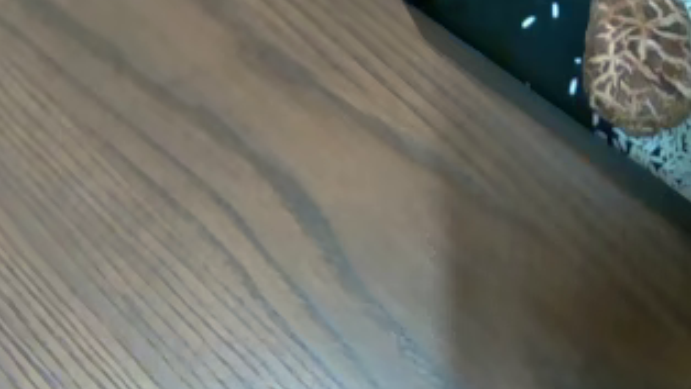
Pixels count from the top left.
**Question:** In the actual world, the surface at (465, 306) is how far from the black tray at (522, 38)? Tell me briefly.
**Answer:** Around 115 mm.

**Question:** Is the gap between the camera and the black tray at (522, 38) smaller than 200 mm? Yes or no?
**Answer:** no

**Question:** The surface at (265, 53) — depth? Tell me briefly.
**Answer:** Estimated at 321 mm.

